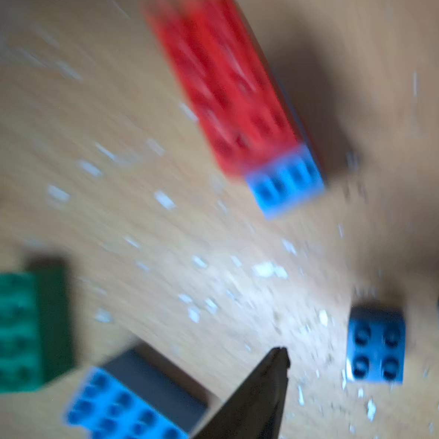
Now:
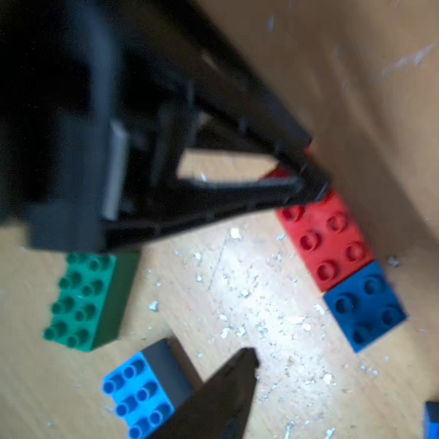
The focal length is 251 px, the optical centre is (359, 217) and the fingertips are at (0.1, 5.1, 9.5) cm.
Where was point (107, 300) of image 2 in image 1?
[42, 327]
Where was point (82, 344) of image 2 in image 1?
[26, 383]
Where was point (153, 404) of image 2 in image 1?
[131, 416]
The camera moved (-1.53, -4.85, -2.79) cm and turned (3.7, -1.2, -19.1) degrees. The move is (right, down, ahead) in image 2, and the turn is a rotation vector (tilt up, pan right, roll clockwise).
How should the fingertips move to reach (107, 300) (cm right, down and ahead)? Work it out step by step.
In image 1: (42, 327)
Lens distortion: small
Without the rotation = (42, 327) rotated by (-3.7, 1.2, 19.1) degrees = (30, 234)
Disparity in x = 30 - 107 = -77 px
Pixels from centre = 30 - 359 = -329 px
Depth = (focal length · move right - pixels from centre · move ahead) / disparity = (251 · (-1.53) - (-329) · (-2.79)) / (-77) = (-384.03 - 917.91) / (-77) = -1301.94 / (-77) = 16.9 cm
Right of the camera ≈ -17.1 cm
Down from the camera ≈ 5.2 cm
Offset = (right, down, depth) - fingertips = (-17.1, 5.2, 16.9) - (0.1, 5.1, 9.5) = (-17.2, 0.1, 7.4) cm
Is that point where the fingertips would close? no
